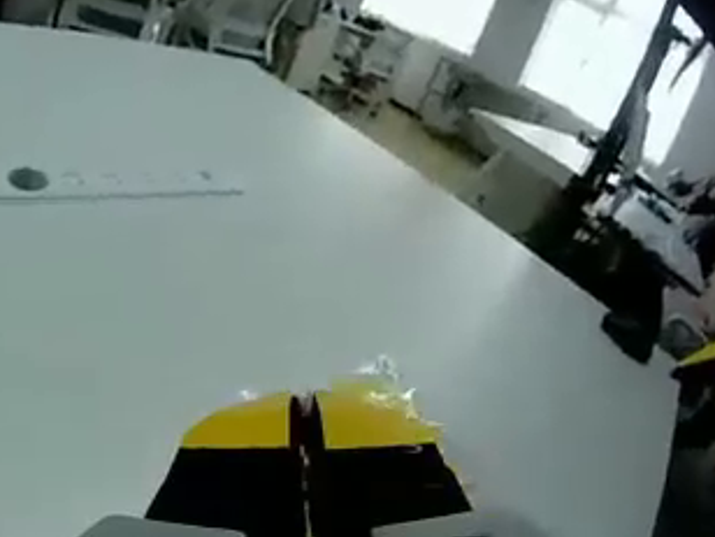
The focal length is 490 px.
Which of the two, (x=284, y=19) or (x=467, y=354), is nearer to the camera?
(x=467, y=354)

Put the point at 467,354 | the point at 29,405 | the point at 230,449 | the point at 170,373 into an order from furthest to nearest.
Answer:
the point at 467,354 > the point at 170,373 > the point at 29,405 > the point at 230,449

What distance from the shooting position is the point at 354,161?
81.2 cm

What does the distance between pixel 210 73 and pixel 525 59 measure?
442.6cm

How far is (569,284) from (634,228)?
0.20 metres

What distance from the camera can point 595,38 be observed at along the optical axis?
403.4 centimetres

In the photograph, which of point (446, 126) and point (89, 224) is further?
point (446, 126)

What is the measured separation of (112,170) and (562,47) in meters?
4.89

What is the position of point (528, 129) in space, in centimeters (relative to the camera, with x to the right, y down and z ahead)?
(97.3, -73.9, 256.1)

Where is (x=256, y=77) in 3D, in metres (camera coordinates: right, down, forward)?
(-0.229, -0.430, 1.039)

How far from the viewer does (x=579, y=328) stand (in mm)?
630

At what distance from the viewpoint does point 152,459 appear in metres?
0.25

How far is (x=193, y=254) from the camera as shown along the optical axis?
42.2cm

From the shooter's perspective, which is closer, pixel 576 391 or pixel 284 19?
pixel 576 391

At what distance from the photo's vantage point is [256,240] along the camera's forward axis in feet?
1.59

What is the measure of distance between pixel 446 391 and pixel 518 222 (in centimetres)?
271.8

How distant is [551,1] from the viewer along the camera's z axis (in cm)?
416.9

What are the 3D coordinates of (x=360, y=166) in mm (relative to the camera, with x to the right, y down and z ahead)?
(6, -171, 811)

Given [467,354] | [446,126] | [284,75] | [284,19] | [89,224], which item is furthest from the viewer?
[446,126]

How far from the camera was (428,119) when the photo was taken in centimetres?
501.5

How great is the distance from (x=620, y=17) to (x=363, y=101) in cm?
280.7

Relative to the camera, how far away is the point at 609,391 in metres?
0.52

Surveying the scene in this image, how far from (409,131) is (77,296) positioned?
4.61 metres
